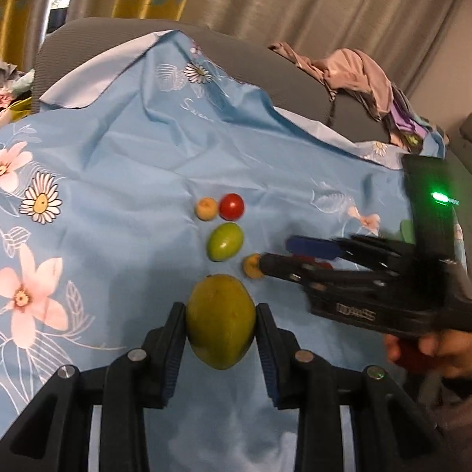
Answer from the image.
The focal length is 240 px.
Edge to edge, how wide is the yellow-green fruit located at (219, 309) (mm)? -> 31mm
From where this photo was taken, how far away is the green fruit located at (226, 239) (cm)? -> 23.9cm
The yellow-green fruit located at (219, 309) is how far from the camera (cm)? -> 9.9cm
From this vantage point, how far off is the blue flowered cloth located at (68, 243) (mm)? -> 196mm
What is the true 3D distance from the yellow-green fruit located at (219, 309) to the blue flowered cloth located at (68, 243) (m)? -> 0.178m
